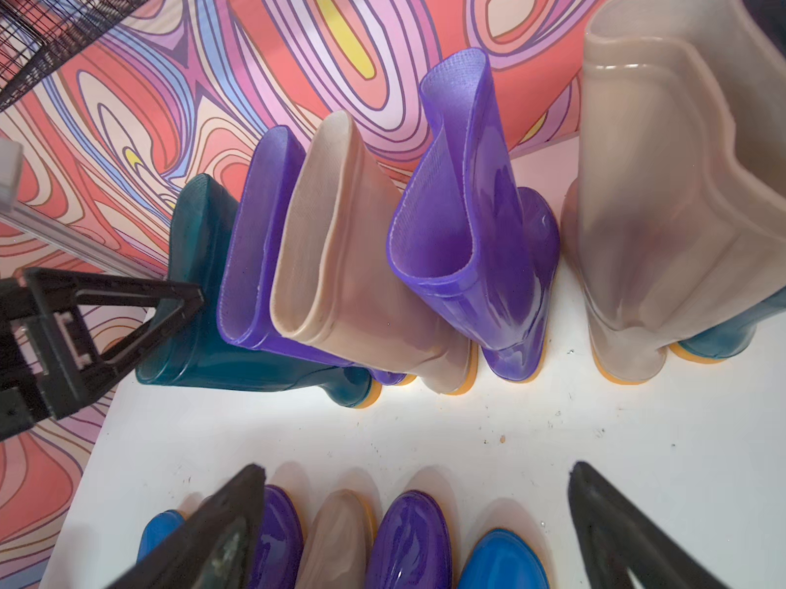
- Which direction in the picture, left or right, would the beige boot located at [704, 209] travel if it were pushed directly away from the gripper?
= right
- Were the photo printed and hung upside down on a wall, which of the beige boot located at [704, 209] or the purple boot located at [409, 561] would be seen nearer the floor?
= the beige boot
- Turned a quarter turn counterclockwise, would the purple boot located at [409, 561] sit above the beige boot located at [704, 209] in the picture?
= no
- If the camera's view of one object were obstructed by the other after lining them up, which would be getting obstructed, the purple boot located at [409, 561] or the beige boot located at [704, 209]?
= the purple boot
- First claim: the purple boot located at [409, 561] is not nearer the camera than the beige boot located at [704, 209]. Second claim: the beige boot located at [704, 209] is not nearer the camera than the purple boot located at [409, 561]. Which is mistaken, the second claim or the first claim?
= the second claim
